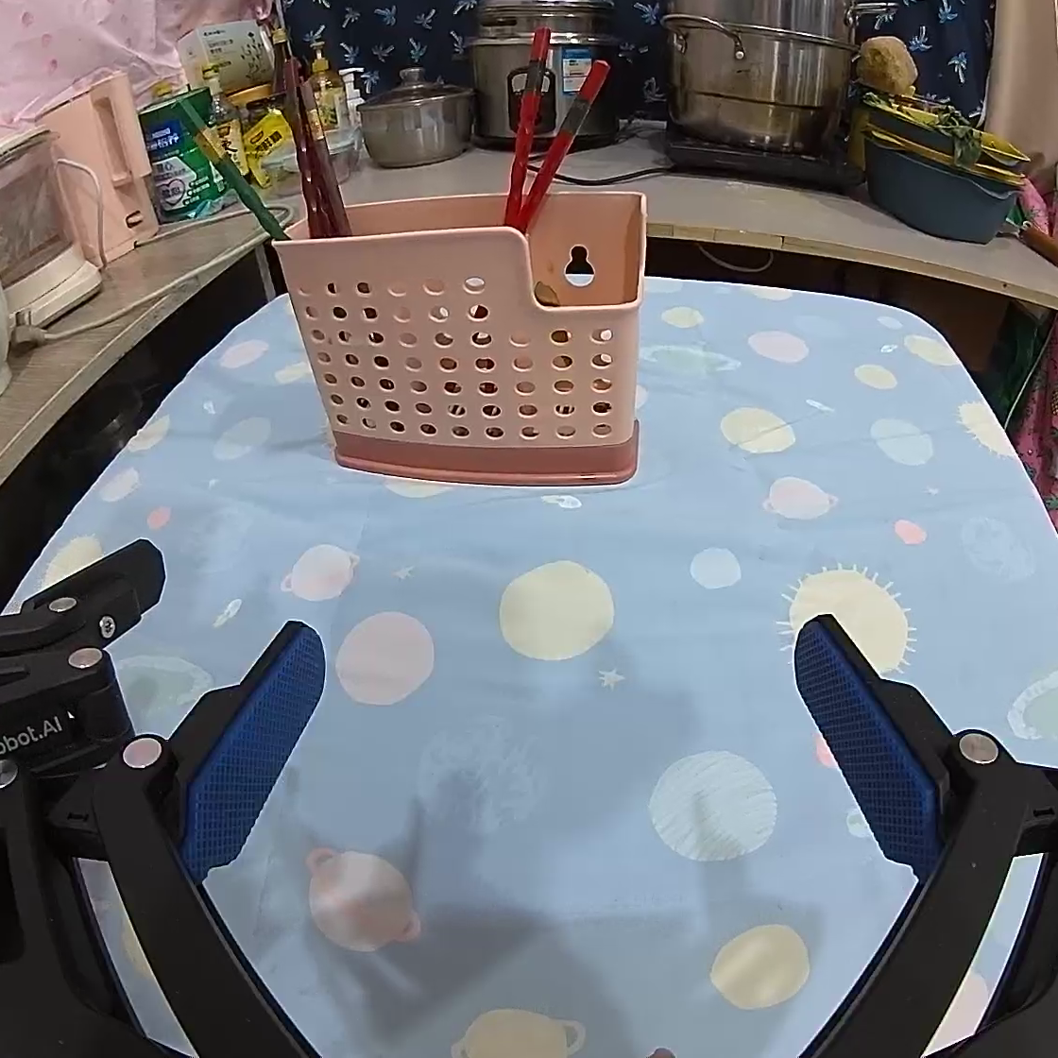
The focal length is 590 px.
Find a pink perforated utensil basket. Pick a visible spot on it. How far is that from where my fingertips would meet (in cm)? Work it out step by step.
Where the fingertips would meet: at (566, 625), depth ≈ 12.9 cm
Pink perforated utensil basket: at (444, 373), depth ≈ 28.7 cm
Forward = object depth - fingertip depth = 28.7 - 12.9 = 15.8 cm
Right of the fingertips ≈ -6.0 cm
Down from the fingertips ≈ -8.2 cm
Total distance = √(forward² + right² + down²) = √(15.8² + (-6.0)² + (-8.2)²) = 18.8 cm
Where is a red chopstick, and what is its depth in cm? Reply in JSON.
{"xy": [575, 117], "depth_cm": 23.7}
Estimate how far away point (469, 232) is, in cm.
23.4
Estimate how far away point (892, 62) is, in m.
0.61
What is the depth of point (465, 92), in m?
0.75
